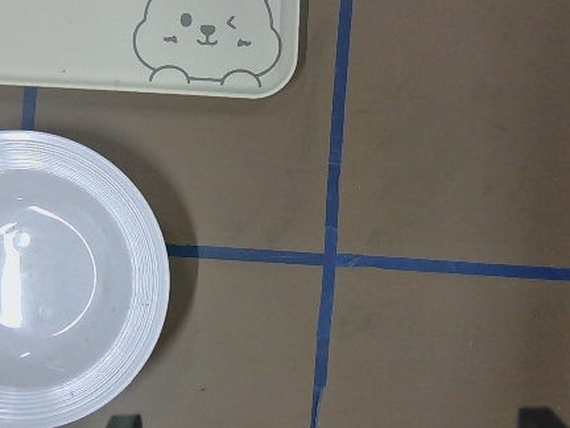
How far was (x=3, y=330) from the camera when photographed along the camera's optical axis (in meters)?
0.476

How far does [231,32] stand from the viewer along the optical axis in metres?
0.476

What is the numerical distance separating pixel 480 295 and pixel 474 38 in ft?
0.672

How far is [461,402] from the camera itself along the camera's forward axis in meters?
0.493

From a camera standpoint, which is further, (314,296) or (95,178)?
(314,296)

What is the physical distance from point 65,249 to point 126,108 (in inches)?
4.69

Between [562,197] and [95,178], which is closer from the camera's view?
[95,178]

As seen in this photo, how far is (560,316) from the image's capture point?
493 millimetres

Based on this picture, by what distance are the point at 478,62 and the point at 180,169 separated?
0.827ft

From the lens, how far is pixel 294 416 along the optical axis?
49.1cm

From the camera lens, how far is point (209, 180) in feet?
1.582

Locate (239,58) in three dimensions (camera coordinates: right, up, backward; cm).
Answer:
(-3.6, 12.2, -47.7)

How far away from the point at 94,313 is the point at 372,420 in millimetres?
236

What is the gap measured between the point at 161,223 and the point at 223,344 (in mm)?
107

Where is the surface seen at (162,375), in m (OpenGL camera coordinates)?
(-0.097, -0.128, -0.488)

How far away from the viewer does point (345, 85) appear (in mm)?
482

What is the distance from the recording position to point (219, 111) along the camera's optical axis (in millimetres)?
480

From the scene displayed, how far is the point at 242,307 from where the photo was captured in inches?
19.16

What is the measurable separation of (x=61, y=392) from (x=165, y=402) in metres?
0.079

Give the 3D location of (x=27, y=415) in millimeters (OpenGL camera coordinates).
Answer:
(-193, -151, -460)
